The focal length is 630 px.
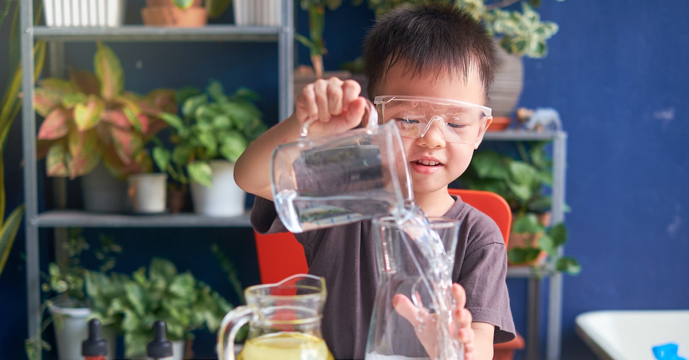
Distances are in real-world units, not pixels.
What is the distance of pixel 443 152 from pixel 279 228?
0.32 metres

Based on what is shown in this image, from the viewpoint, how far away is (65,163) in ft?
6.95

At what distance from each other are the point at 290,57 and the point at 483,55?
3.68 ft

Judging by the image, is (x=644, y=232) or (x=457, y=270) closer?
(x=457, y=270)

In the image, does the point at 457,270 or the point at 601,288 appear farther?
the point at 601,288

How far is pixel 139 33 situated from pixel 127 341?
102 cm

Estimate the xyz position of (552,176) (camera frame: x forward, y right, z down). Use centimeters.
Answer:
(239, 79, -1)

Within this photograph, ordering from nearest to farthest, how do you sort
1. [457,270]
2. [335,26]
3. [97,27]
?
[457,270]
[97,27]
[335,26]

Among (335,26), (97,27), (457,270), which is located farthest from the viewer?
(335,26)

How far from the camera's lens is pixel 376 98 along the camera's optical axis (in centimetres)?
102

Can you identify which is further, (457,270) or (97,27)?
(97,27)

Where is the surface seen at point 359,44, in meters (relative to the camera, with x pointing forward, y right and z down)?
(2.55, 0.06, -0.55)

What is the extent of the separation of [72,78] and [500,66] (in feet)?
5.18

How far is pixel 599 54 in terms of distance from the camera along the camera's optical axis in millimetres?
2602

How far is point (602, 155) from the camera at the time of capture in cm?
265

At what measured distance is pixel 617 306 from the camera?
8.93 feet

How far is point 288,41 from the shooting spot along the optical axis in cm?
212

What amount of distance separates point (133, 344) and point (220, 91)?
912 mm

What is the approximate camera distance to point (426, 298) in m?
0.64

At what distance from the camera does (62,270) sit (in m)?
2.44

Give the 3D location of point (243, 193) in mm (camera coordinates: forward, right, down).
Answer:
(2297, -370, 51)

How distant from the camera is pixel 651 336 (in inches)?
94.7

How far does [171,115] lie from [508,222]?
1.25m
